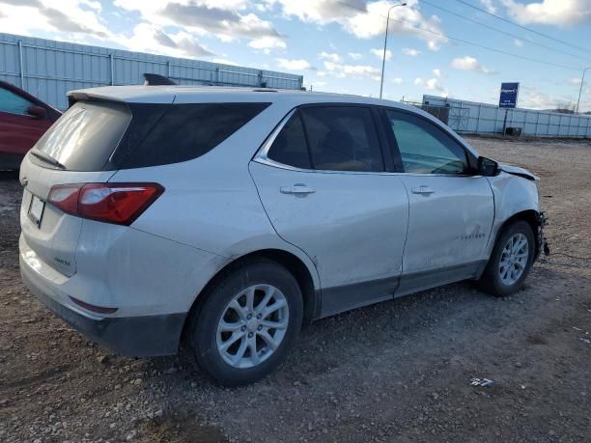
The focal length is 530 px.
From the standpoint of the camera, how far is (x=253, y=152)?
10.2ft

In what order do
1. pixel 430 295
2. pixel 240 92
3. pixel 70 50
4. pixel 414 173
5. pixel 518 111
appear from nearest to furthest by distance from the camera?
1. pixel 240 92
2. pixel 414 173
3. pixel 430 295
4. pixel 70 50
5. pixel 518 111

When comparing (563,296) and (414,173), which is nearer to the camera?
(414,173)

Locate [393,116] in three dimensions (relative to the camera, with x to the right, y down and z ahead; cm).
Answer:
(74, -80, 403)

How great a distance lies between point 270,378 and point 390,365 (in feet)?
2.79

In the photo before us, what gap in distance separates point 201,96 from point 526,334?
3169 millimetres

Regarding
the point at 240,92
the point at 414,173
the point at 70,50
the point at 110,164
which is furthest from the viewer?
the point at 70,50

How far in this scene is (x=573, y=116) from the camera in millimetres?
58342

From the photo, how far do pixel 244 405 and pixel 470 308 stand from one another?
255 centimetres

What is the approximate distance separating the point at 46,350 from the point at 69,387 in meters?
0.49

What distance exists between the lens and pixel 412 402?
3.21 m

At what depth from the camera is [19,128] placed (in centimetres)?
817

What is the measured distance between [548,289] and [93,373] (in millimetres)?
4349

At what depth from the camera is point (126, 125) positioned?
282cm

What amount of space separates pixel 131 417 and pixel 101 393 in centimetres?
32

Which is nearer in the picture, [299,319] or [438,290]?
[299,319]

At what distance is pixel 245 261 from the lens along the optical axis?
308 centimetres

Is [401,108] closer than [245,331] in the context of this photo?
No

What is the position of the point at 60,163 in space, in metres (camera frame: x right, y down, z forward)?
(-1.32, -0.32, 2.98)

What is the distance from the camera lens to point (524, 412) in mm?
3172

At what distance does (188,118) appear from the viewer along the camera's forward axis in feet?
9.75

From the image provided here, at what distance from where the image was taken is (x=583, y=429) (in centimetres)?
302

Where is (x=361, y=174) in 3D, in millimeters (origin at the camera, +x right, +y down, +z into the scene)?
(451, -322, 3625)
